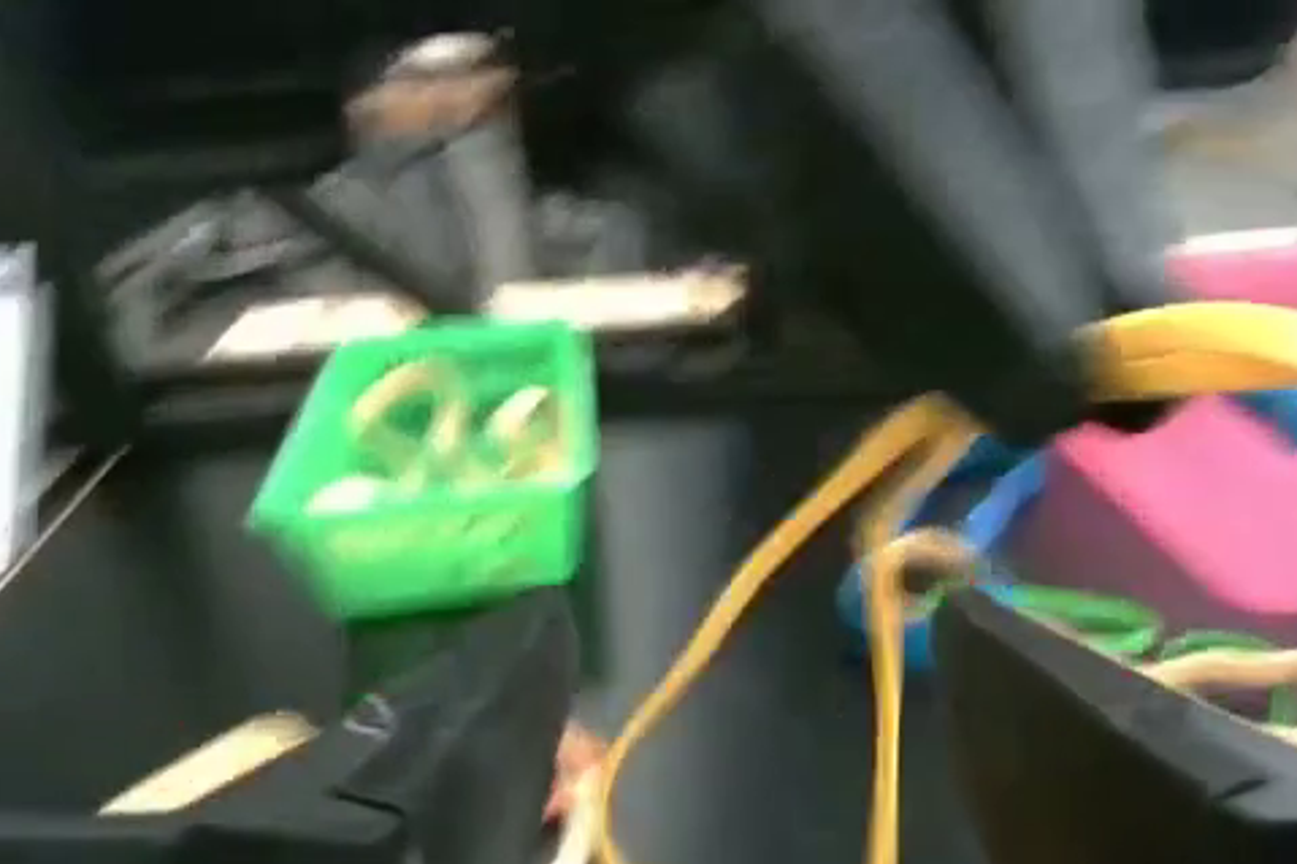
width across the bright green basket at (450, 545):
12 centimeters
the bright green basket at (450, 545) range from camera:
32 centimeters
